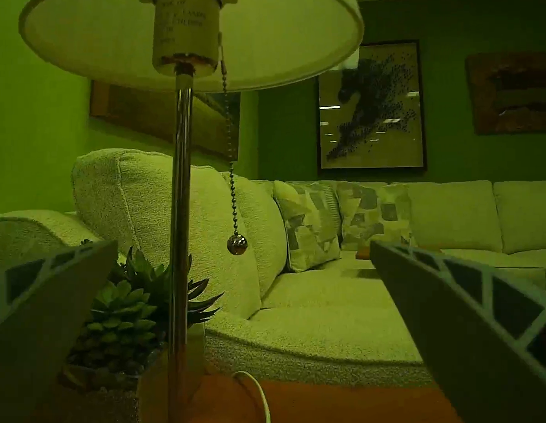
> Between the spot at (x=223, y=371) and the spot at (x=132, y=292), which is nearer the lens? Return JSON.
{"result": "spot at (x=132, y=292)"}
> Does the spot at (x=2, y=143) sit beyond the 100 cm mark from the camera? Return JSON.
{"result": false}
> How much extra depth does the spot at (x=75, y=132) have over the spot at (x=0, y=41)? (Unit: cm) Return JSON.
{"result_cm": 24.6}
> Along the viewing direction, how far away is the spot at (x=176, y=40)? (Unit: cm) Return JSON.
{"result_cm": 22.3}
